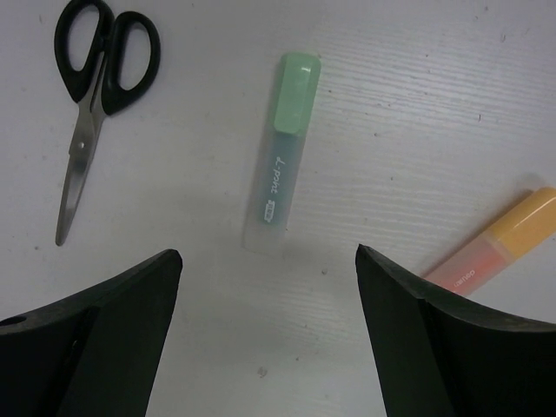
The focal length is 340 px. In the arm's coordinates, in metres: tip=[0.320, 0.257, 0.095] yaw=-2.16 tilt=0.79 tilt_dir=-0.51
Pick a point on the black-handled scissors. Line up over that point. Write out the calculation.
Black-handled scissors: pixel (93, 86)
Where the gripper would land: (281, 232)
Gap right in the image ≈ -0.114 m
Gap up in the image ≈ 0.092 m
Image right, in the arm's axes = (cos(yaw), sin(yaw)) = (cos(-2.16), sin(-2.16)) = (-0.556, -0.831)
Image up, in the arm's axes = (-sin(yaw), cos(yaw)) = (0.831, -0.556)
Move = gap right × image right + gap up × image up = -0.114 × (-0.556, -0.831) + 0.092 × (0.831, -0.556) = (0.140, 0.044) m
New position = tip + move = (0.320, 0.257) + (0.140, 0.044) = (0.460, 0.301) m
Length of the move = √(0.140² + 0.044²) = 0.147 m
Lined up to begin with (within 0.02 m)? 0.147 ≥ 0.02, so no
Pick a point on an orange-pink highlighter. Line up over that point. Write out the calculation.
Orange-pink highlighter: pixel (519, 230)
Where the gripper would land: (281, 232)
Gap right in the image ≈ 0.136 m
Gap up in the image ≈ 0.002 m
Image right, in the arm's axes = (cos(yaw), sin(yaw)) = (cos(-2.16), sin(-2.16)) = (-0.556, -0.831)
Image up, in the arm's axes = (-sin(yaw), cos(yaw)) = (0.831, -0.556)
Move = gap right × image right + gap up × image up = 0.136 × (-0.556, -0.831) + 0.002 × (0.831, -0.556) = (-0.074, -0.114) m
New position = tip + move = (0.320, 0.257) + (-0.074, -0.114) = (0.246, 0.143) m
Length of the move = √((-0.074)² + (-0.114)²) = 0.136 m
Lined up to begin with (within 0.02 m)? 0.136 ≥ 0.02, so no
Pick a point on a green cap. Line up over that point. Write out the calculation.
Green cap: pixel (301, 67)
Where the gripper would land: (281, 232)
Gap right in the image ≈ 0.014 m
Gap up in the image ≈ 0.095 m
Image right, in the arm's axes = (cos(yaw), sin(yaw)) = (cos(-2.16), sin(-2.16)) = (-0.556, -0.831)
Image up, in the arm's axes = (-sin(yaw), cos(yaw)) = (0.831, -0.556)
Move = gap right × image right + gap up × image up = 0.014 × (-0.556, -0.831) + 0.095 × (0.831, -0.556) = (0.071, -0.064) m
New position = tip + move = (0.320, 0.257) + (0.071, -0.064) = (0.391, 0.193) m
Length of the move = √(0.071² + (-0.064)²) = 0.096 m
Lined up to begin with (within 0.02 m)? 0.096 ≥ 0.02, so no
